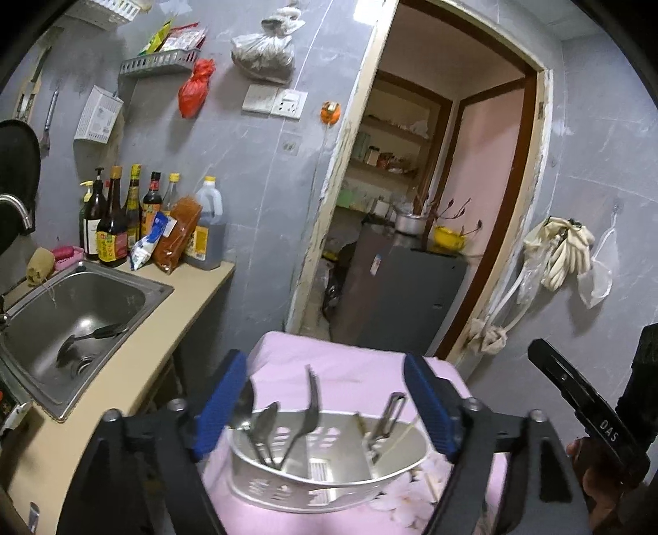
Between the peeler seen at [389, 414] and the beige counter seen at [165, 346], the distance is 37.1 centimeters.
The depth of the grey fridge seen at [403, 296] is 124.8 centimeters.
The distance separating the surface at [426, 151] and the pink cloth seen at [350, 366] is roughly 197.1 centimeters.
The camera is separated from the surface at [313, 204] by 70.0 centimeters.
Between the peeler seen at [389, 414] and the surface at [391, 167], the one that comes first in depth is the peeler seen at [389, 414].
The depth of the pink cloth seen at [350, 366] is 46.6 centimeters.
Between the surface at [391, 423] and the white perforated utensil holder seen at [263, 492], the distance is 14.6 centimeters.
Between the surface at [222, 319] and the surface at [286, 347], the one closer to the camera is the surface at [286, 347].
